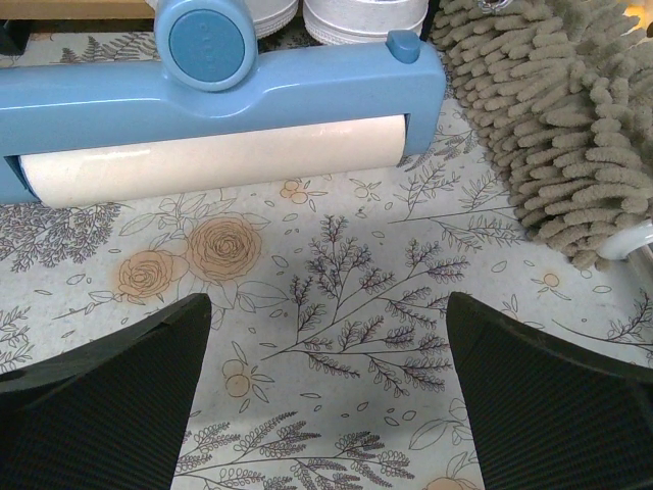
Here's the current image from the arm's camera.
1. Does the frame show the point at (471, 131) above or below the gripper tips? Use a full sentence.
The point at (471, 131) appears above the gripper tips in the frame.
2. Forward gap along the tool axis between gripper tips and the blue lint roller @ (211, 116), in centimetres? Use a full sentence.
Counting only the direction the gripper points, the blue lint roller @ (211, 116) is ahead of the jaw tips by 8.1 centimetres.
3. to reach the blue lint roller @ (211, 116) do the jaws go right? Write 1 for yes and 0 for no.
0
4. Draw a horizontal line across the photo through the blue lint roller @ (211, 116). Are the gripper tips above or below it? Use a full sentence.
The gripper tips appear below the blue lint roller @ (211, 116) in the photo.
